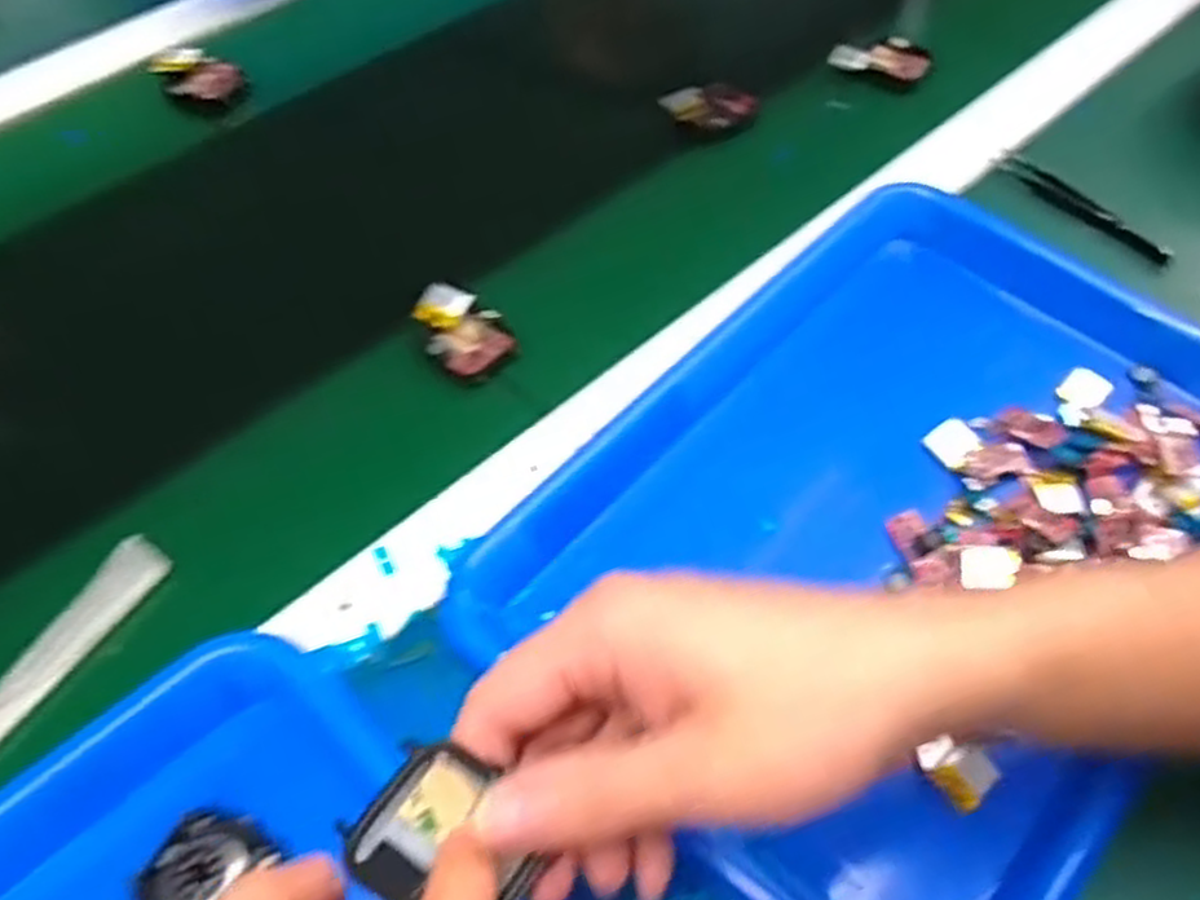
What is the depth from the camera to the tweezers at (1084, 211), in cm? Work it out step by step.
Edge pixels: (1001, 160), (1171, 262)
Real size across the view ≈ 11.1 cm
Size in the image = sqrt((1171 - 1001)^2 + (262 - 160)^2) = 198 px
Focal length ≈ 930 px
Depth = focal length * real size / size in the image = 930 * 11.1 / 198 = 52.1 cm
